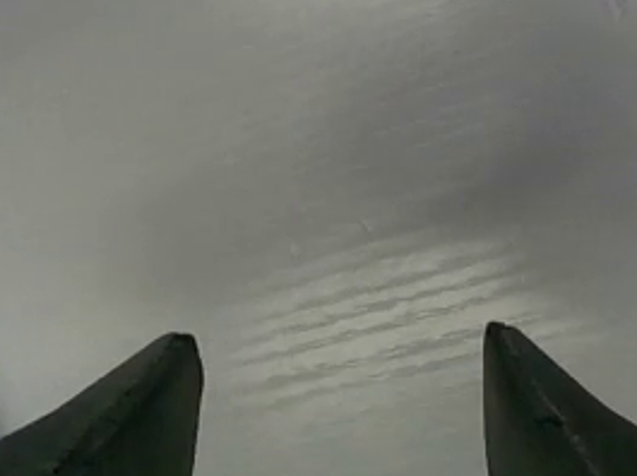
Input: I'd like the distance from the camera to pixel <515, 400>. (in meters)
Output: 0.119 m
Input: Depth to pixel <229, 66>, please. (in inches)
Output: 7.3 in
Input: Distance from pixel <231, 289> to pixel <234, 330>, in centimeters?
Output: 0.9 cm
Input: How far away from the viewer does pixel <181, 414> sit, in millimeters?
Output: 138 mm
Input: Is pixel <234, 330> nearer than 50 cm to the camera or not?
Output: yep
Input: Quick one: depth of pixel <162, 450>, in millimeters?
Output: 125 mm
